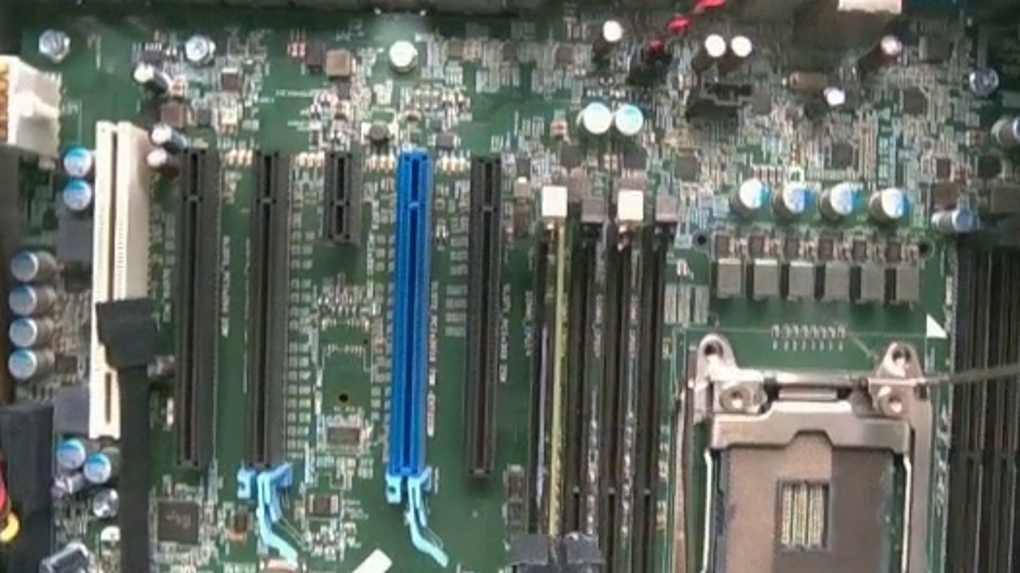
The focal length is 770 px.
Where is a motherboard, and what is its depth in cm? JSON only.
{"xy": [593, 272], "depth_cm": 22.1}
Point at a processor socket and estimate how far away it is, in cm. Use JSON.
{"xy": [818, 457], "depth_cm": 22.3}
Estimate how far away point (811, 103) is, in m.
0.22
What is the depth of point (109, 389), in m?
0.21
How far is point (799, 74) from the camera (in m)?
0.22
